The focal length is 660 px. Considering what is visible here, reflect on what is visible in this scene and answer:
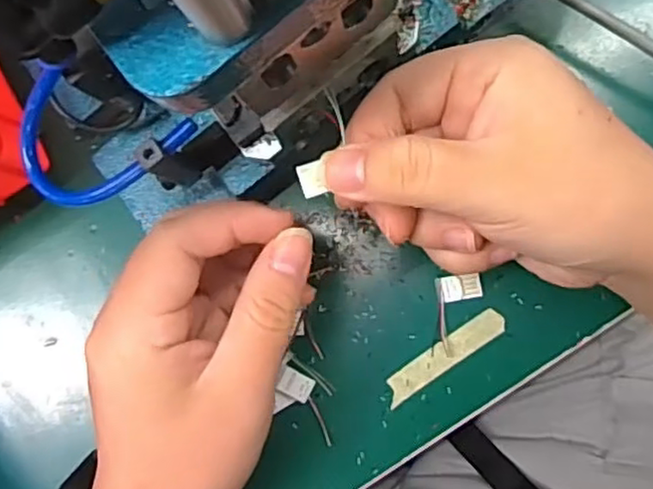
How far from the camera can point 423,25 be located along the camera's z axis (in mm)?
280

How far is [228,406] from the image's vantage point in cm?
23.2

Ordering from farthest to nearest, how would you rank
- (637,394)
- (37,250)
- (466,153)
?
(637,394) > (37,250) > (466,153)

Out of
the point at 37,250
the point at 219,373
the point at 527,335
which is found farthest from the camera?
the point at 37,250

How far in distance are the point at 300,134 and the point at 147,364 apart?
110mm

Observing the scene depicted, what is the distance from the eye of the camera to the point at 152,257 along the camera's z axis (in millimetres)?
226

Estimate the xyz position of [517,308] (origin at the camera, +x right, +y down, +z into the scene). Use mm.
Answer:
(87, 29, 302)

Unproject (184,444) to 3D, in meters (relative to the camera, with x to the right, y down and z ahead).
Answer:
(-0.049, 0.070, 0.230)

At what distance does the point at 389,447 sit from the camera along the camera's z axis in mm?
306

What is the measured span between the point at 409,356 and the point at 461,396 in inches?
1.18

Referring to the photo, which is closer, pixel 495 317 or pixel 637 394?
pixel 495 317

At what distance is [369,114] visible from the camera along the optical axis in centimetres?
23.7

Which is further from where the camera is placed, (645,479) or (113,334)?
(645,479)

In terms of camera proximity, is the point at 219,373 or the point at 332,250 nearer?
the point at 219,373

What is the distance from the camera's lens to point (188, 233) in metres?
0.230

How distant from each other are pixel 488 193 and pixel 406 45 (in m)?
0.087

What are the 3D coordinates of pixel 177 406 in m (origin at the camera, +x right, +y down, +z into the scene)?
(-0.051, 0.055, 0.227)

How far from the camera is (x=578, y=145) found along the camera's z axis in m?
0.213

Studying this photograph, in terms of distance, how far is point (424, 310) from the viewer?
308 millimetres

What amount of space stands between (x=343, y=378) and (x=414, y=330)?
4.0cm

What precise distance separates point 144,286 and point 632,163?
16.6 centimetres

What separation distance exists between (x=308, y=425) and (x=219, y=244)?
118mm

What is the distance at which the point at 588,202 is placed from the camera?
0.212 metres
